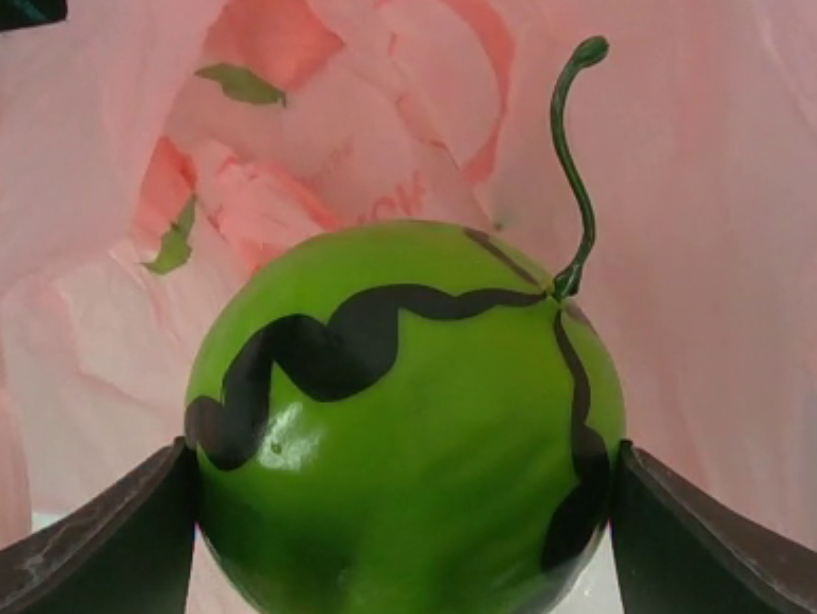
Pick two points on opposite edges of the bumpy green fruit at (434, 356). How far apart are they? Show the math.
Actual span: about 7.0 cm
Endpoints: (194, 369), (604, 347)
Span in the image = sqrt((604 - 194)^2 + (369 - 347)^2) = 411 px
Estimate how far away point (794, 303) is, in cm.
21.9
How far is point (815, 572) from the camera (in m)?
0.090
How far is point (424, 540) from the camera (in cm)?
12.6
